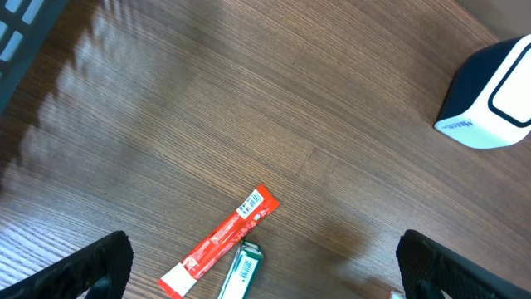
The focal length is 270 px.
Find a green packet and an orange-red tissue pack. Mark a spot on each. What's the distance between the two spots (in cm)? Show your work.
Green packet: pixel (247, 258), depth ≈ 28.1 cm
Orange-red tissue pack: pixel (177, 281), depth ≈ 29.7 cm
Difference across the image ≈ 8.5 cm
Depth difference = 29.7 - 28.1 = 1.6 cm
Straight-line distance = √(difference across the image² + depth difference²) = √(8.5² + 1.6²) = 8.6 cm
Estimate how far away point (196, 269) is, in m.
0.300
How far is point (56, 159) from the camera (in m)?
0.274
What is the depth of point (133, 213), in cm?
29.1
